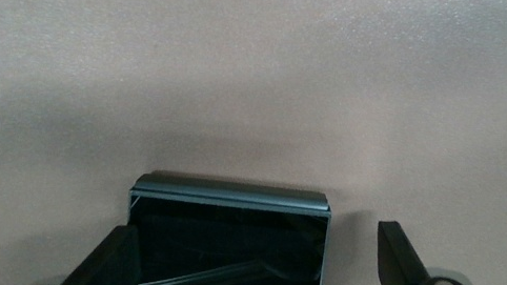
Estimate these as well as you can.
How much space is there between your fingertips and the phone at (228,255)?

22 mm in a straight line.

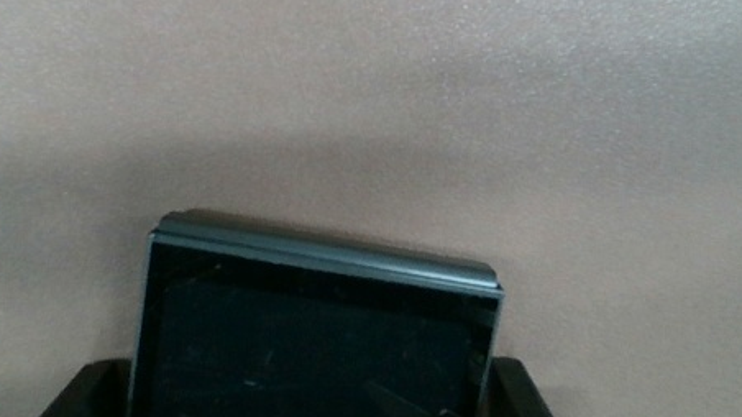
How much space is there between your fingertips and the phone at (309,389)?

37 mm in a straight line.

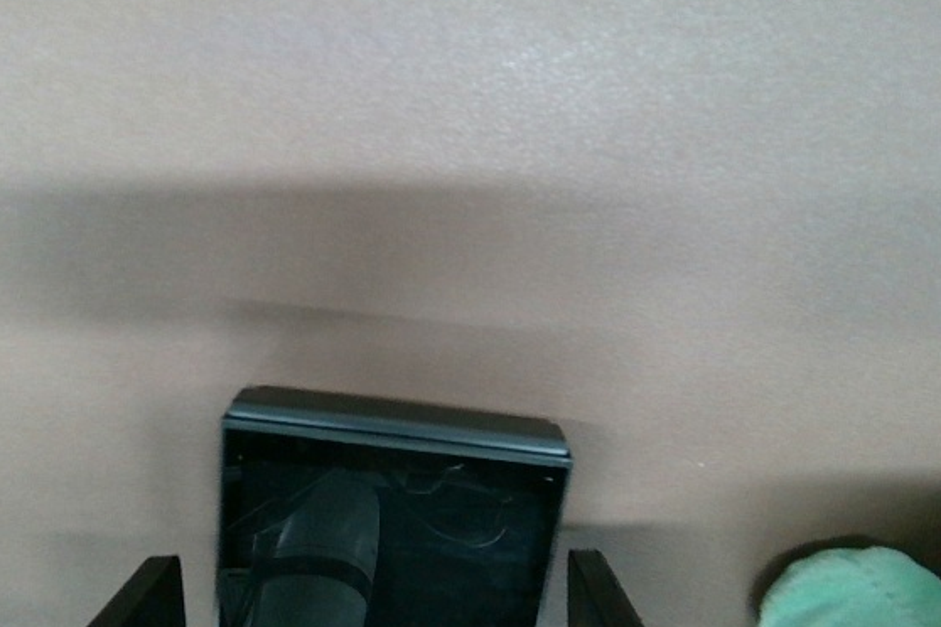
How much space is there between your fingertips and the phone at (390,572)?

30 mm in a straight line.

